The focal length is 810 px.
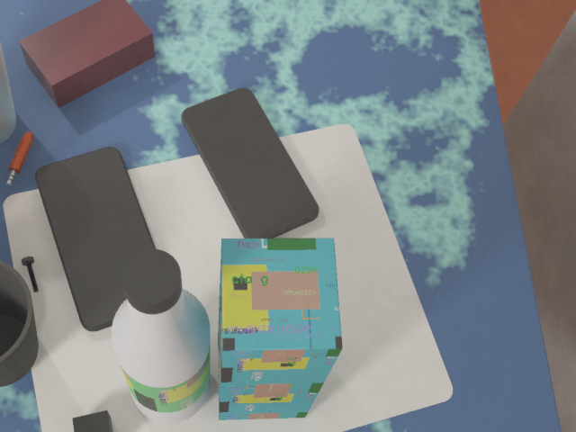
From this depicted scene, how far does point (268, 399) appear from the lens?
55.2cm

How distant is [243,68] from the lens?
29.52 inches

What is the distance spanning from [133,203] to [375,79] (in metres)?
0.257

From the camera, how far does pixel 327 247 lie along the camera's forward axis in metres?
0.469

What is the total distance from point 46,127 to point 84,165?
56mm

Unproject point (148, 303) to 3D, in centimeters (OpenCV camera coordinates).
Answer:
(-7.0, 4.4, 40.5)

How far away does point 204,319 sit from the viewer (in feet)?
1.613

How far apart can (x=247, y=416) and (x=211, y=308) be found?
0.308 ft

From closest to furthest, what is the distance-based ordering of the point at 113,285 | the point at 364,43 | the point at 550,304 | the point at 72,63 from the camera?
1. the point at 113,285
2. the point at 72,63
3. the point at 364,43
4. the point at 550,304

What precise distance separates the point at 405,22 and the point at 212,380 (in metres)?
0.397

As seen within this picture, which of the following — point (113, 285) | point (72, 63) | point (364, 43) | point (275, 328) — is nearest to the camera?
point (275, 328)

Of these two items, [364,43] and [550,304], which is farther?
[550,304]

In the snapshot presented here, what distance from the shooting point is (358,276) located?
26.41 inches

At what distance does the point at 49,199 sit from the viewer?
667mm

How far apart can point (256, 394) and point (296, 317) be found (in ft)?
0.365

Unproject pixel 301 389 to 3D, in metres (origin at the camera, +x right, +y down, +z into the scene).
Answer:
(0.009, 0.114, 0.530)

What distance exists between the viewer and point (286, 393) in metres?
0.539

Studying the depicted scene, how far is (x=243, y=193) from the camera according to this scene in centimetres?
68.5

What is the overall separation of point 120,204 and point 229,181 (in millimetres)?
94

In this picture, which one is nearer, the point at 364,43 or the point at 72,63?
the point at 72,63

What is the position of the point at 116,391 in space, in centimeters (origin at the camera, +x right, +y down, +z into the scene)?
(-13.0, 13.4, 61.3)

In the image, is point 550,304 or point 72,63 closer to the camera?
point 72,63

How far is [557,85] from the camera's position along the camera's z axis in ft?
3.158
